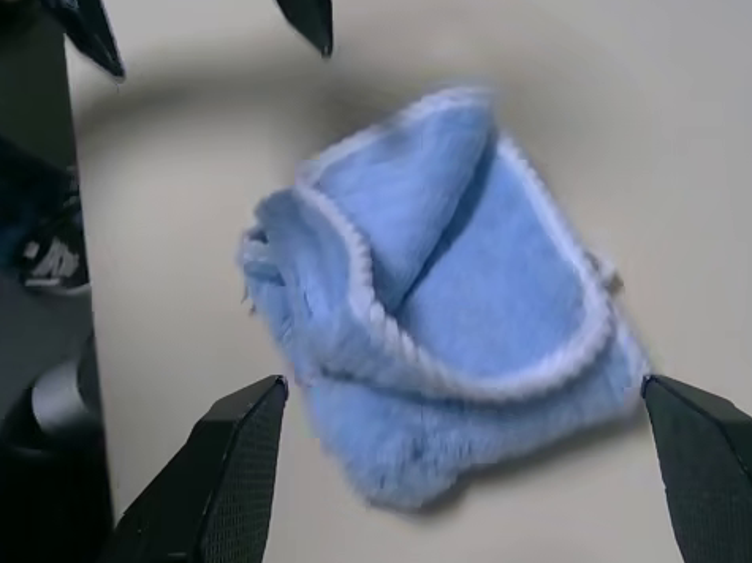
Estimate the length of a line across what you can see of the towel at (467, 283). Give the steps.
Physical size ≈ 13.2 cm
Edge pixels: (291, 369), (572, 233)
Apparent size = √((572 - 291)² + (369 - 233)²) = 312 px
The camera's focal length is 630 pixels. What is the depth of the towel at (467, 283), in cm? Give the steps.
Distance = focal length · physical size / apparent size = 630 · 13.2 / 312 = 26.7 cm
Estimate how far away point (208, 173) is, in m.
0.343
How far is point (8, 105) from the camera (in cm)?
166.5
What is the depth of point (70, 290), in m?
1.366
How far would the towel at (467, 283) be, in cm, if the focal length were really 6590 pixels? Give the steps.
Distance = focal length · physical size / apparent size = 6590 · 13.2 / 312 = 278.8 cm
